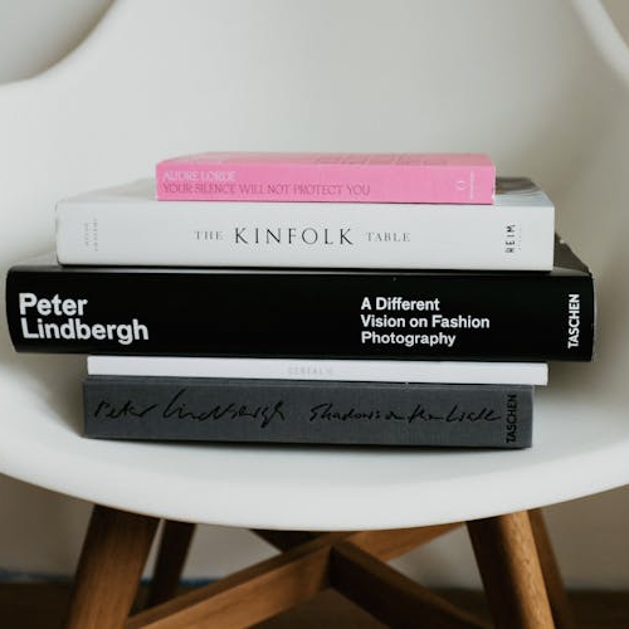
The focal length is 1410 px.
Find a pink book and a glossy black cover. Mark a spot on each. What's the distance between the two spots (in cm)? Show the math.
Pink book: at (325, 178), depth ≈ 81.8 cm
Glossy black cover: at (303, 310), depth ≈ 80.4 cm
Difference across the image ≈ 7.8 cm
Depth difference = 81.8 - 80.4 = 1.4 cm
Total distance = sqrt(difference across the image^2 + depth difference^2) = sqrt(7.8^2 + 1.4^2) = 7.9 cm
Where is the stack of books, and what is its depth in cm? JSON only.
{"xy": [308, 300], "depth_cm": 80.3}
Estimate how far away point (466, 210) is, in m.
0.809
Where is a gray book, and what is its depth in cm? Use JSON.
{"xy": [307, 410], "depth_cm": 80.7}
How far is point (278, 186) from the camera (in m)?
0.820
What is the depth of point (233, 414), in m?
0.809
